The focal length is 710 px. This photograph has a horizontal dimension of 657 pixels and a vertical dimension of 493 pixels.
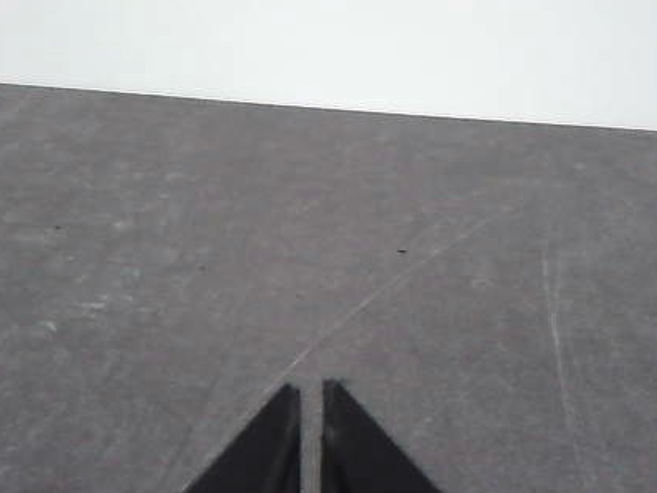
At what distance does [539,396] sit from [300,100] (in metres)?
0.44

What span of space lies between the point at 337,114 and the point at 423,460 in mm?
469

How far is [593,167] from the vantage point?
64.3 centimetres

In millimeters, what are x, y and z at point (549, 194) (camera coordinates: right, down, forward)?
(178, -42, 582)

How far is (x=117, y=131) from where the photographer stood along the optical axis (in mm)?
623

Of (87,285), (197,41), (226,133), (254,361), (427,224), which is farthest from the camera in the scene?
(197,41)

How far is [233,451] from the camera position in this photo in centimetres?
9.8

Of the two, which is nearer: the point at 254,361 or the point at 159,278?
the point at 254,361

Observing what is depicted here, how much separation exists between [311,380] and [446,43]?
445mm

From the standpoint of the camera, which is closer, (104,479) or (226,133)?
(104,479)

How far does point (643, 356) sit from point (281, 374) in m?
0.20

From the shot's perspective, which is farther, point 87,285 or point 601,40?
point 601,40

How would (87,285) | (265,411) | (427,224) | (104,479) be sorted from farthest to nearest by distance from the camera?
(427,224) > (87,285) > (104,479) > (265,411)

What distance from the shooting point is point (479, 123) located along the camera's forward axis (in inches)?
28.86

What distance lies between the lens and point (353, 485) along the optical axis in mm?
89

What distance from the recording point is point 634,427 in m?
0.34

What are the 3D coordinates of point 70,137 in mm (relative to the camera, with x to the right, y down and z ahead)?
(-220, -93, 603)

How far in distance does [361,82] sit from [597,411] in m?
0.44

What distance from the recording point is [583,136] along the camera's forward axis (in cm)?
72.4

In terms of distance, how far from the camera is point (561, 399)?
14.02 inches

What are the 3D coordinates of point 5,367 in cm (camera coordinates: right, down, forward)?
(-15.4, 5.8, 33.9)

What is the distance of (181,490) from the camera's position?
11.25 inches

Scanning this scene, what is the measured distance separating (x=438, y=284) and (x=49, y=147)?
0.34m
